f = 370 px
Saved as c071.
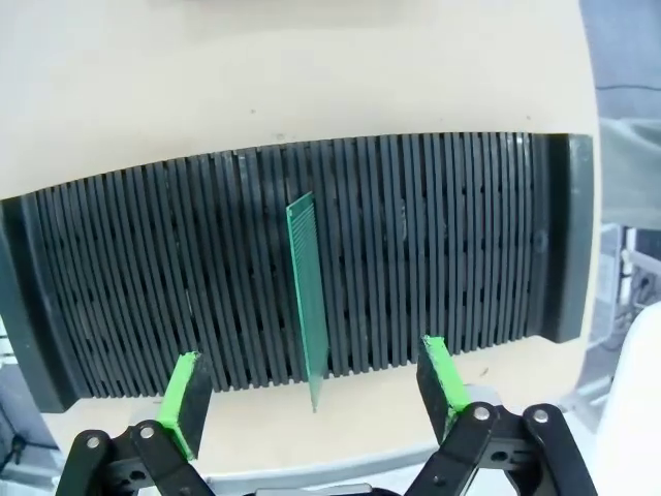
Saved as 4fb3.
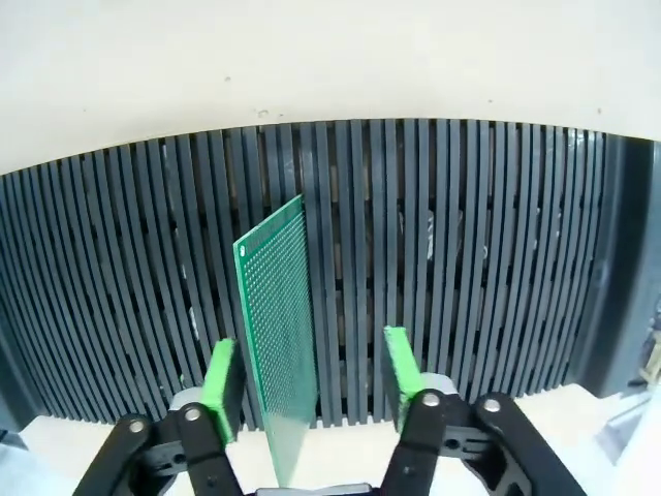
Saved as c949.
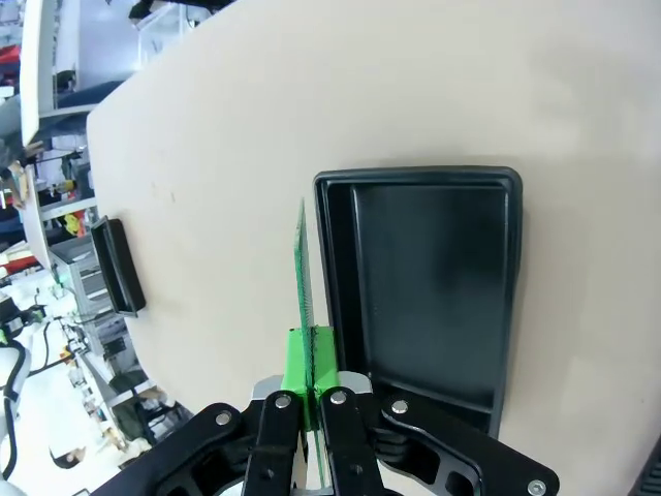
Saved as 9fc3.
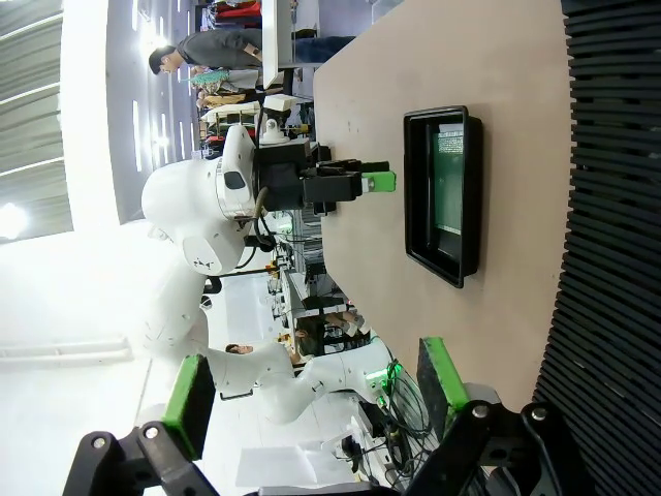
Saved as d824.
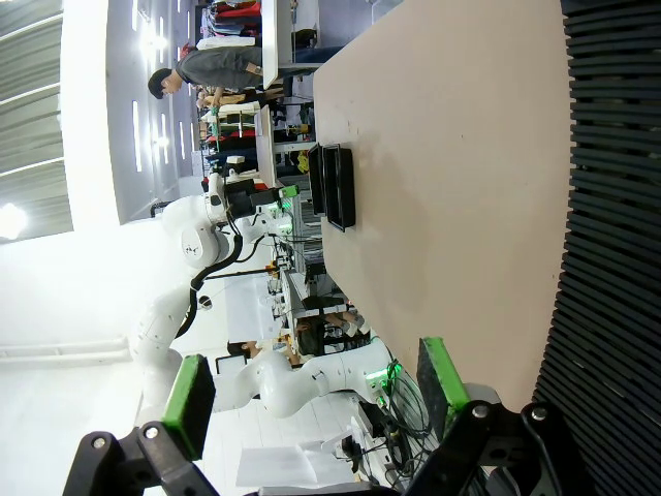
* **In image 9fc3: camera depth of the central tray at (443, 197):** 445 millimeters
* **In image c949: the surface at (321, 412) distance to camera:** 99 millimeters
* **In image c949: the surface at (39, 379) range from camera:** 1804 millimeters
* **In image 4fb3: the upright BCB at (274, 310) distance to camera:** 135 millimeters
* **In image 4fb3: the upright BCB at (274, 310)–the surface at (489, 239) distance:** 121 millimeters
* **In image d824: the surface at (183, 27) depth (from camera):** 5576 millimeters
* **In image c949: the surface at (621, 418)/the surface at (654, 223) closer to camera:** the surface at (654, 223)
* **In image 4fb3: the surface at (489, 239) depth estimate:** 187 millimeters
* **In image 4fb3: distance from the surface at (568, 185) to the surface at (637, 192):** 50 millimeters
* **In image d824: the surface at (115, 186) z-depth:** 3739 millimeters
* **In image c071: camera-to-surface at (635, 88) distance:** 1180 millimeters
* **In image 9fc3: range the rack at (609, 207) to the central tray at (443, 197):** 255 millimeters
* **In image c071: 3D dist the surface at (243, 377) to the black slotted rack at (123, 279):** 116 millimeters
